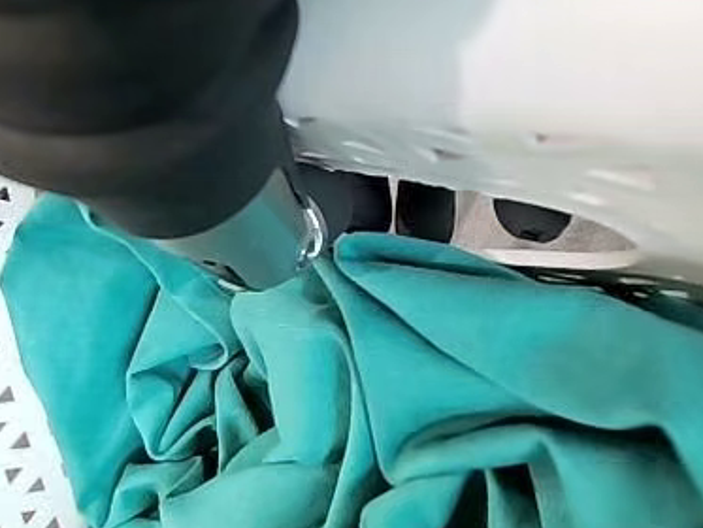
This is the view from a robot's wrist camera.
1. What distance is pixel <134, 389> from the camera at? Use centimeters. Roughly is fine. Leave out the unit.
16
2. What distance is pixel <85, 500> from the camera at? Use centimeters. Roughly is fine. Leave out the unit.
18
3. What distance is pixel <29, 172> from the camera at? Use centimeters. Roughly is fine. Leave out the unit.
7
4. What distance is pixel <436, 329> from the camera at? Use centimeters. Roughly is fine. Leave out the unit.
9
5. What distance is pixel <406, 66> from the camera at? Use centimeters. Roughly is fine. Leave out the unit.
7
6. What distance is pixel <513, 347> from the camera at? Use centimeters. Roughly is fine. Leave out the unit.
9
